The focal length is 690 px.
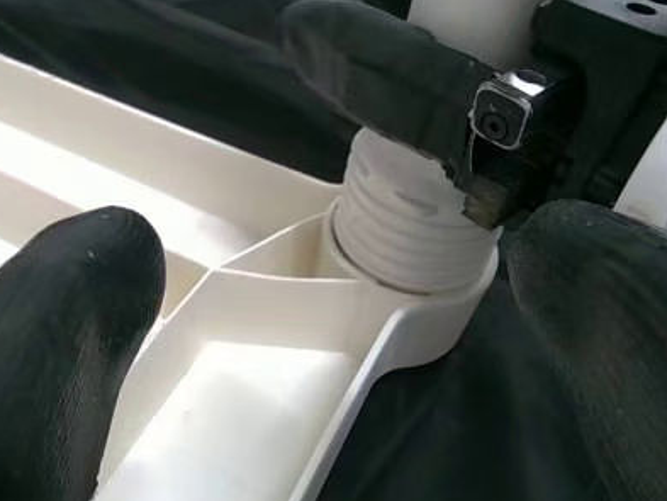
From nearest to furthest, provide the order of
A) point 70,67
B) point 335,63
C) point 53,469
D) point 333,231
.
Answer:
point 53,469, point 335,63, point 333,231, point 70,67

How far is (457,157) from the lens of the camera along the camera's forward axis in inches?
5.85

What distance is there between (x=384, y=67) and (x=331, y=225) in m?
0.073

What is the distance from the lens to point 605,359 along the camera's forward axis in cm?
8.1

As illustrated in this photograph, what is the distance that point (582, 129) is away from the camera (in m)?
0.138

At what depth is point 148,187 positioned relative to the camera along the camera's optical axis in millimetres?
255

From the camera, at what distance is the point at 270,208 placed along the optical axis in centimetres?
23.9

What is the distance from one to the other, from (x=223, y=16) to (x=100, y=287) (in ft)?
0.984

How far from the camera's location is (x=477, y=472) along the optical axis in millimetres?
201

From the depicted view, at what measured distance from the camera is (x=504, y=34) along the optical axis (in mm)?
153

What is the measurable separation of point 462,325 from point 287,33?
10.8cm

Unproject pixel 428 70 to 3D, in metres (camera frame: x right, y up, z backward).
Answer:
(0.020, 0.039, -0.147)

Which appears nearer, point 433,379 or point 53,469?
point 53,469

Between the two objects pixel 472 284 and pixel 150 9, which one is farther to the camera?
pixel 150 9

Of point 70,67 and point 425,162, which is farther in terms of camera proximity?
point 70,67

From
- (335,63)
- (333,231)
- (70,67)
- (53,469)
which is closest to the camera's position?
(53,469)

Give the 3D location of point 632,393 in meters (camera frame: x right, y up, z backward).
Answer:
(0.031, -0.015, -0.076)

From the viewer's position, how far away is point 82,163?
25.8 centimetres

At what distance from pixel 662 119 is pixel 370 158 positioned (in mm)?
78

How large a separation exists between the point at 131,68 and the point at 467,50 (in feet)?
0.648

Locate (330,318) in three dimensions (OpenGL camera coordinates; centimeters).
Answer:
(-0.1, -2.0, -20.5)

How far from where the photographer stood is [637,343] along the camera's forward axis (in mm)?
75

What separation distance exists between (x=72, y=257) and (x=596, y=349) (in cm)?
6.1
